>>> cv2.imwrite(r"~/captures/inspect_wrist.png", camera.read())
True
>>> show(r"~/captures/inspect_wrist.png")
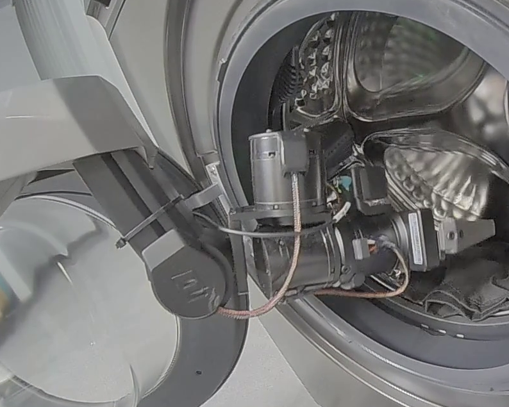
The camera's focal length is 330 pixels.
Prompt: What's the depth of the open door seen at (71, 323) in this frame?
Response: The estimated depth of the open door seen at (71, 323) from the camera is 39.4 cm.

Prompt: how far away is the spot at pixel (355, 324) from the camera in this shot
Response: The distance between the lens and the spot at pixel (355, 324) is 31.8 cm.

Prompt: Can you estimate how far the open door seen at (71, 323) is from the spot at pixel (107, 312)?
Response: A straight line from the spot at pixel (107, 312) to the open door seen at (71, 323) would be 5.5 cm long.

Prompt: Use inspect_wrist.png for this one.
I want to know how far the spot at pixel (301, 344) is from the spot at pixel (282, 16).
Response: The distance separating the spot at pixel (301, 344) and the spot at pixel (282, 16) is roughly 39.4 cm.

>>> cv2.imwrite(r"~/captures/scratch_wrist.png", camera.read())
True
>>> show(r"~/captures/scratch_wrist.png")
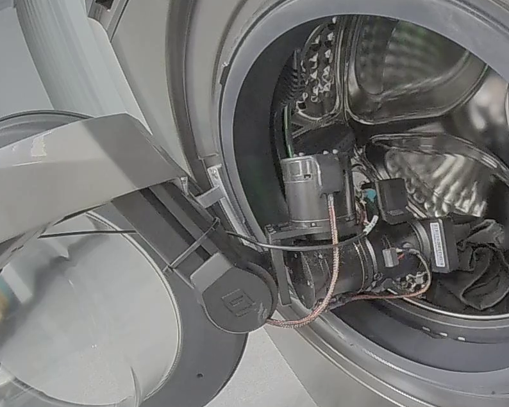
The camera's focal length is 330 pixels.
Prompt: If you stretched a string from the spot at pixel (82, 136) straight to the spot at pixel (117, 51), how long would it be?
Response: The spot at pixel (82, 136) and the spot at pixel (117, 51) sit about 21.7 cm from each other.

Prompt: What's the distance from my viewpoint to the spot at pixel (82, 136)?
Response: Measured from the camera, the spot at pixel (82, 136) is 22.6 cm away.

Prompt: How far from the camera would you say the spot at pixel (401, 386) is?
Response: The distance between the camera and the spot at pixel (401, 386) comes out to 28.6 cm.

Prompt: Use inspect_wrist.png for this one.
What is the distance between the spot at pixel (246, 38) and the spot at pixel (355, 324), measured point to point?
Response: As the crow flies, the spot at pixel (246, 38) to the spot at pixel (355, 324) is 27.8 cm.

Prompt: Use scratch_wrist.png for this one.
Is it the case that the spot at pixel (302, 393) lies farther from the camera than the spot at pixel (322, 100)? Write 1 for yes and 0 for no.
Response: 1

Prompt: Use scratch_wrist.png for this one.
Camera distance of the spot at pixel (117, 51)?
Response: Judging by eye, the spot at pixel (117, 51) is 39.1 cm from the camera.

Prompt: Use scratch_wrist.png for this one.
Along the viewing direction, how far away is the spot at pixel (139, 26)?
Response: The estimated depth of the spot at pixel (139, 26) from the camera is 31.4 cm.

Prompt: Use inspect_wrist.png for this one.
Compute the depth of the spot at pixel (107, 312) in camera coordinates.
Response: From where the picture was taken, the spot at pixel (107, 312) is about 39.1 cm away.

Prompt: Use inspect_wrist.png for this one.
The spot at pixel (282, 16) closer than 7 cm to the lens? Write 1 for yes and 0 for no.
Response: 0

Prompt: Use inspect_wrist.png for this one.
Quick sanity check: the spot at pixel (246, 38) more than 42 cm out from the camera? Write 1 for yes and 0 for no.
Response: 0

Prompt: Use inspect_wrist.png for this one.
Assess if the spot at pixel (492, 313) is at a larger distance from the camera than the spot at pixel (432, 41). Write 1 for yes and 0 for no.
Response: 0

